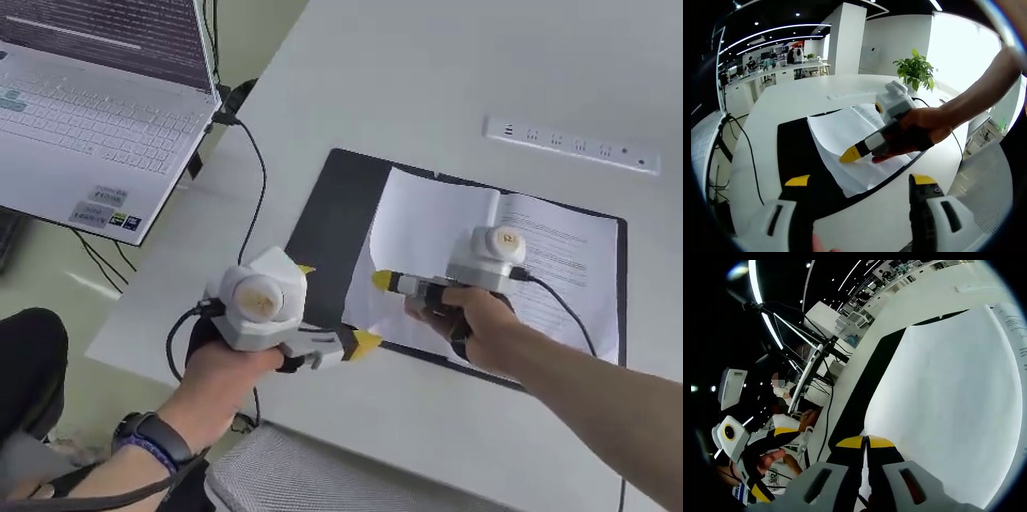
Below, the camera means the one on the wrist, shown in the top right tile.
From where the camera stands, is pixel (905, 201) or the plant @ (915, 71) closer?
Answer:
Pixel (905, 201) is nearer.
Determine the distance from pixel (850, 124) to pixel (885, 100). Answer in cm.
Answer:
Straight line: 16.4 cm.
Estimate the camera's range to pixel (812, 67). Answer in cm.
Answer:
About 335.6 cm from the camera.
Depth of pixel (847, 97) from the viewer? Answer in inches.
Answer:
Roughly 21.4 in.
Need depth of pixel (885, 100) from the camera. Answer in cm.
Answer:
Close to 21.0 cm.
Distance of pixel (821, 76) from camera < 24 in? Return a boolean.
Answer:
false
